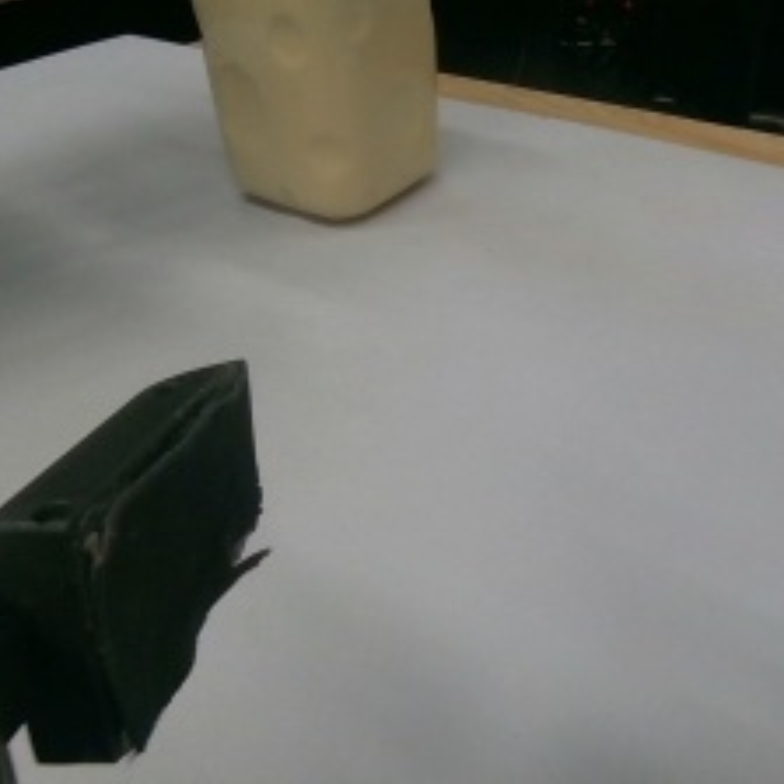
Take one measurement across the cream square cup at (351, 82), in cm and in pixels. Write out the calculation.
Actual span ≈ 9.8 cm
Endpoints: (211, 82), (435, 82)
Apparent span = 435 - 211 = 224 px
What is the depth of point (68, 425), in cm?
24.4
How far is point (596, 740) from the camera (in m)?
0.161
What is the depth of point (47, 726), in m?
0.066
